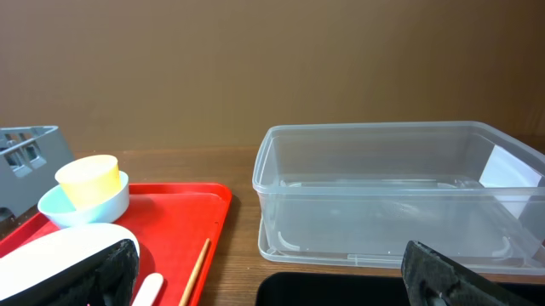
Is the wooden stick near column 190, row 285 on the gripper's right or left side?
left
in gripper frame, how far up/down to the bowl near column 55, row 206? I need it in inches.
down 6.3 in
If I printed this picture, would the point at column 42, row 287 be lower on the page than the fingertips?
yes
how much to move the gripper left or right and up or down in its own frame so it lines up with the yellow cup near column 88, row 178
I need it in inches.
left 9.6 in, down 4.4 in
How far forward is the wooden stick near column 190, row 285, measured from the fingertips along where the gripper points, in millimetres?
139 mm
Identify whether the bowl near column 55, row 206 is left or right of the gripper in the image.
left
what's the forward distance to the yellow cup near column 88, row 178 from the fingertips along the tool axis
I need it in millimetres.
242 mm
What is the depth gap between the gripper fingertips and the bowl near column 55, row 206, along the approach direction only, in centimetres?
24.7 cm
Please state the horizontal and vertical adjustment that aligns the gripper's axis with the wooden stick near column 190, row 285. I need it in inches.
left 3.5 in, down 7.3 in
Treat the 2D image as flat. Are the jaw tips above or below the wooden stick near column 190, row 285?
above
